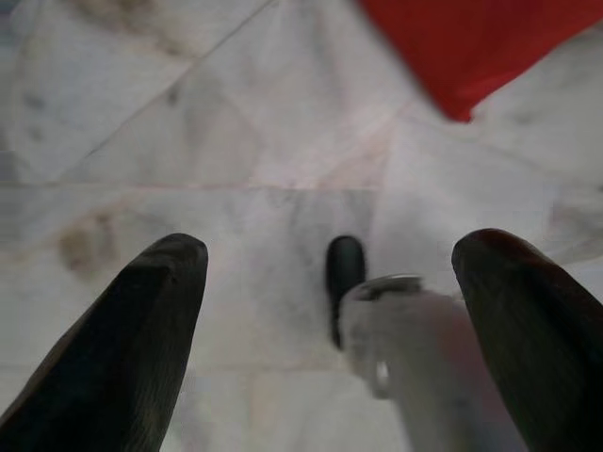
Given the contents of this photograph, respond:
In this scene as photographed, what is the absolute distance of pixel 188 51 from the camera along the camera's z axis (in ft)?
2.036

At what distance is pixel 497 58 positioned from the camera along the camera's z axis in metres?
0.513

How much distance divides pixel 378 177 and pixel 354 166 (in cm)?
4.3

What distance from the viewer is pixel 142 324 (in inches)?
2.40

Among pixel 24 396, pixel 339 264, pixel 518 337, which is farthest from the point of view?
pixel 339 264

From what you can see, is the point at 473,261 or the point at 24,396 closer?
the point at 24,396

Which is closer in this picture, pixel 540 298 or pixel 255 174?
pixel 540 298

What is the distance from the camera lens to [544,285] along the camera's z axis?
0.226 feet

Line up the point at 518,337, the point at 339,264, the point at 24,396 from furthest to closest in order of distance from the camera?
the point at 339,264
the point at 518,337
the point at 24,396

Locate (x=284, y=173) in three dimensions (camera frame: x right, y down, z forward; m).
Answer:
(-0.032, -0.085, 0.628)

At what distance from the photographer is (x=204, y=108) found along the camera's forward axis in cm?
62.3

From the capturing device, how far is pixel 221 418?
2.117 ft

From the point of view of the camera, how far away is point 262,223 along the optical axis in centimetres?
63.0

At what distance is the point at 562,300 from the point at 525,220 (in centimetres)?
65.5

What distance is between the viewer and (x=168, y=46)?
0.621 meters

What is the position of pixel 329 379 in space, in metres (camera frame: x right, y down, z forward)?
(0.043, 0.257, 0.641)

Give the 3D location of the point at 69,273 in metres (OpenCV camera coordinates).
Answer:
(-0.388, 0.079, 0.634)

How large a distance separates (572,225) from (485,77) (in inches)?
11.77

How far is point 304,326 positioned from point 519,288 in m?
0.586

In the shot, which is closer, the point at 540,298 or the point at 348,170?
the point at 540,298

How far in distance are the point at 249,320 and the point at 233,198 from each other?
204mm

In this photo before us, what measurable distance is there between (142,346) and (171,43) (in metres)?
0.669

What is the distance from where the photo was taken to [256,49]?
620mm
